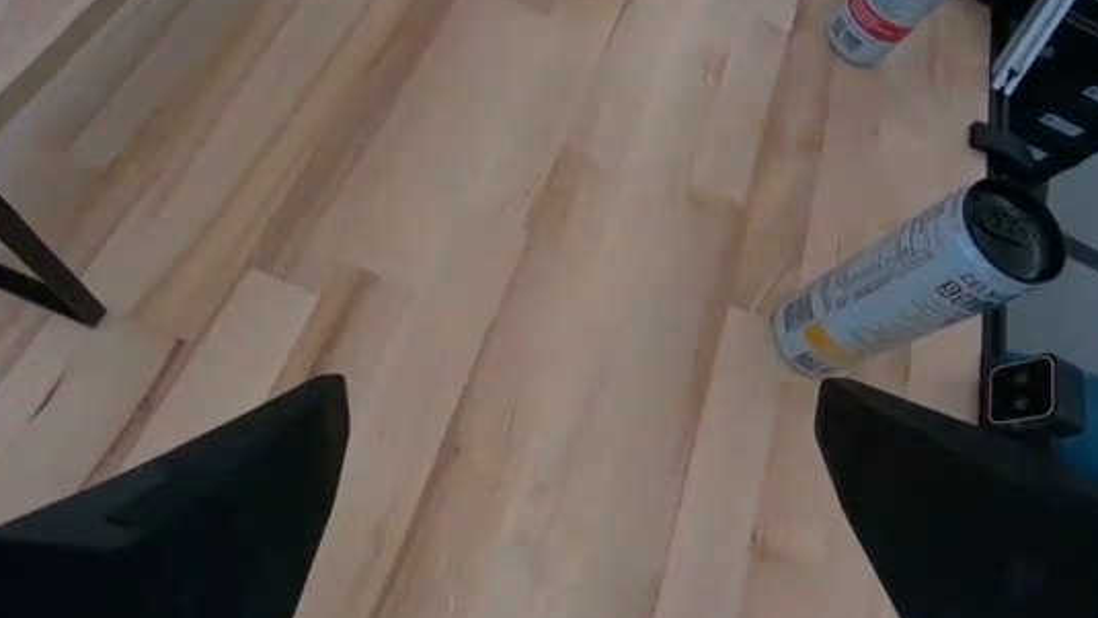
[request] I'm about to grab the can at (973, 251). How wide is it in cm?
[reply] 5.2 centimetres wide.
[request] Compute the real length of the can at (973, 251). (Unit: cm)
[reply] Maybe 15.8 centimetres.
